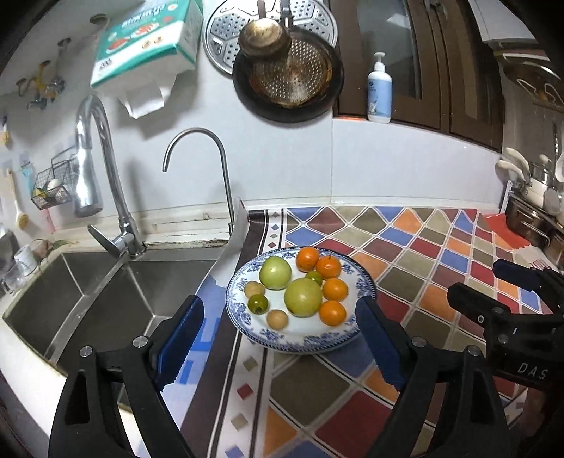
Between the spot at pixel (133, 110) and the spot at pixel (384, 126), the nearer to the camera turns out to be the spot at pixel (133, 110).
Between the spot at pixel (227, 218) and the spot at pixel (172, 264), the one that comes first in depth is the spot at pixel (172, 264).
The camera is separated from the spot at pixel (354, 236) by eighteen inches.
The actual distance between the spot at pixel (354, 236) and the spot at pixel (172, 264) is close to sixteen inches.
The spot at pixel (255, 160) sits eighteen inches from the camera.
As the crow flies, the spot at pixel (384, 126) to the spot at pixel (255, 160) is twelve inches.
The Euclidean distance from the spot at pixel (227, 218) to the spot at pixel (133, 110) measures fourteen inches.
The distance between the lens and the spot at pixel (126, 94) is twelve inches.
